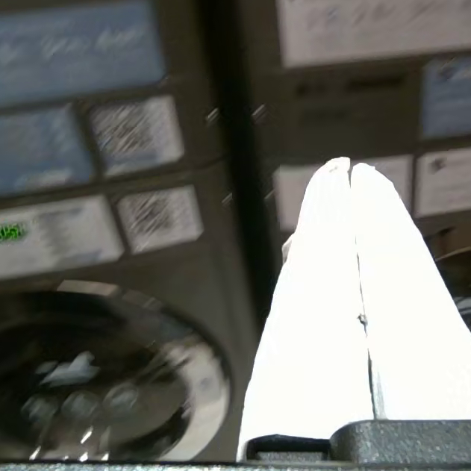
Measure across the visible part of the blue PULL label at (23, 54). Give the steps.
Real span ~ 10.0 cm
Opposite edges: (18, 14), (29, 101)
Apparent span = sqrt((29 - 18)**2 + (101 - 14)**2) = 88 px
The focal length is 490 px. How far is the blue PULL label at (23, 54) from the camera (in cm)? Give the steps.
Distance from the camera = focal length * real span / apparent span = 490 * 10.0 / 88 = 55.7 cm
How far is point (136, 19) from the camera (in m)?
0.576
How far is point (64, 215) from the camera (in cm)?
68.7
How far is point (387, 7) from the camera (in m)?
0.585
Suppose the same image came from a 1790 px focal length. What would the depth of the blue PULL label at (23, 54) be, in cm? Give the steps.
Distance from the camera = focal length * real span / apparent span = 1790 * 10.0 / 88 = 203.4 cm
